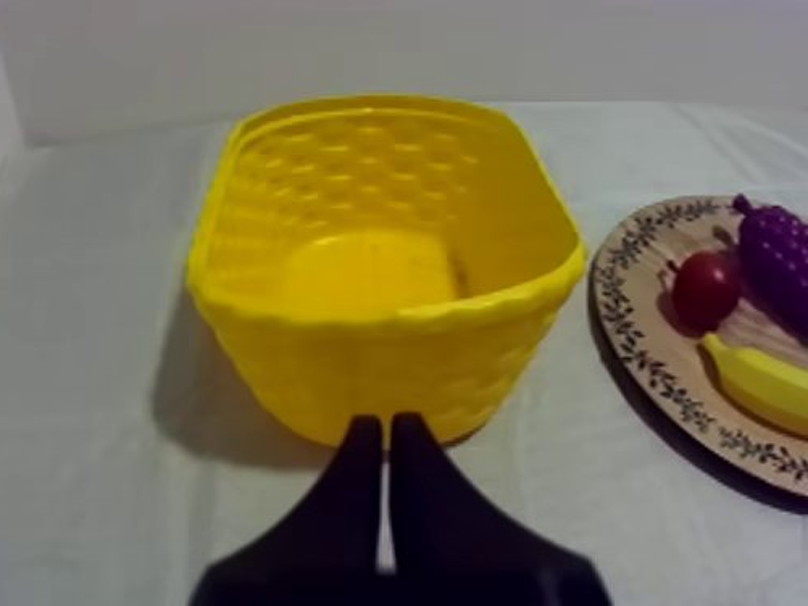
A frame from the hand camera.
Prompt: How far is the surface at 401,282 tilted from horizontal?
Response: 2°

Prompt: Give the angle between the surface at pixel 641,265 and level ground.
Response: 4°

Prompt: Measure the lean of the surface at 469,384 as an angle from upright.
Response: 7°

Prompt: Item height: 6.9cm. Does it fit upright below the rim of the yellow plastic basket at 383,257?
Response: yep

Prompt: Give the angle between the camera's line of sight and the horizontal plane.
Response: 42°

